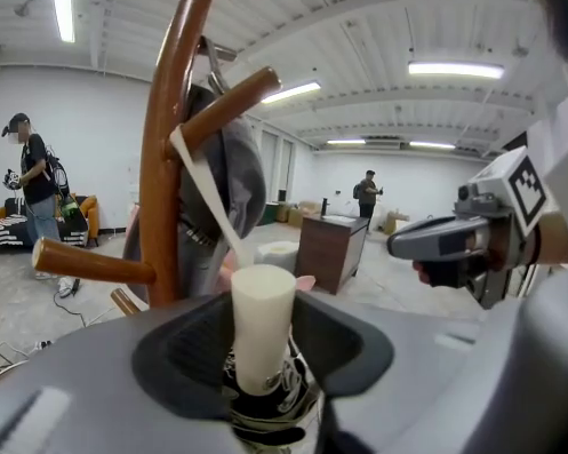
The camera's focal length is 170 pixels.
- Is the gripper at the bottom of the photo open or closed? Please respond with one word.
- Closed
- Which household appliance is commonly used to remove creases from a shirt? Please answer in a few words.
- A clothes iron
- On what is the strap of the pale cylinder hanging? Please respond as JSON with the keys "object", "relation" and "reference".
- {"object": "strap", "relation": "on", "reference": "brown wooden coat rack"}
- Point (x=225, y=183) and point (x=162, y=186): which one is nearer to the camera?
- point (x=162, y=186)
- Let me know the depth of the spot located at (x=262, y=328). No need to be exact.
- 8 cm
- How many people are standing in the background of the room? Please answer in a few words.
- Two people
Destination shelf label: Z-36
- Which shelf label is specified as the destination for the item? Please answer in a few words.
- Z-36
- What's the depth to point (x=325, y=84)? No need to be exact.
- 237 cm
